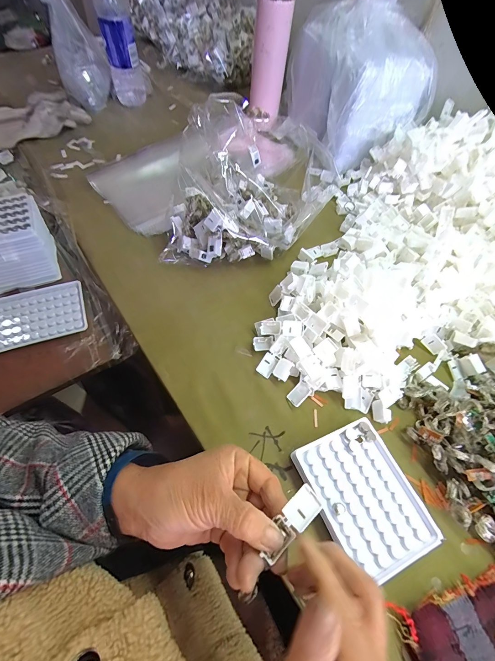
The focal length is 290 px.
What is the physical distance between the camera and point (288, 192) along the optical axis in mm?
508

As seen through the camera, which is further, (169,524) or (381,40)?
(381,40)

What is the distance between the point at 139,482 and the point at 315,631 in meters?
0.145

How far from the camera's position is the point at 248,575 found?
0.174 metres

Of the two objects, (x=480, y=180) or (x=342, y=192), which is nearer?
(x=480, y=180)

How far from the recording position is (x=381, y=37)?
48.4cm

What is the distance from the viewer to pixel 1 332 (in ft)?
1.334

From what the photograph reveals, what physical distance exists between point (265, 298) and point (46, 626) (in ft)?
1.223

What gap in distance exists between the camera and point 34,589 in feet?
0.577

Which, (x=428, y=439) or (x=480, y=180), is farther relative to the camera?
(x=480, y=180)

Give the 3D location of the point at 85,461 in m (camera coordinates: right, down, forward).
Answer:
(-0.134, 0.109, 0.231)

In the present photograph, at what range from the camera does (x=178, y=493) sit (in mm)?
199

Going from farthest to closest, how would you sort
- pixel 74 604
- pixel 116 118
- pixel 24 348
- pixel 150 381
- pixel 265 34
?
1. pixel 150 381
2. pixel 116 118
3. pixel 265 34
4. pixel 24 348
5. pixel 74 604

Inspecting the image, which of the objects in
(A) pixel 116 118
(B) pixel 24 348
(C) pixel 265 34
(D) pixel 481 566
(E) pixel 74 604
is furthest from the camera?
(A) pixel 116 118

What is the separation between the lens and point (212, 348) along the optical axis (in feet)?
1.247

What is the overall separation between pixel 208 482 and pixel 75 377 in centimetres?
27.9

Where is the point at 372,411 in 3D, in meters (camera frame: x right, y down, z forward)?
(0.150, 0.100, 0.346)

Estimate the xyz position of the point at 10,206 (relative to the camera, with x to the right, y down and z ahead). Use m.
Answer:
(-0.337, -0.172, 0.421)

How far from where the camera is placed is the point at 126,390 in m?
0.990

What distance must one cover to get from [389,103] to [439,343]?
1.338ft

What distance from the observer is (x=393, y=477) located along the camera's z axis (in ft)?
0.970

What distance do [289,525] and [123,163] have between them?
609 millimetres

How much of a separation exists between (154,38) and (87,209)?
597 mm
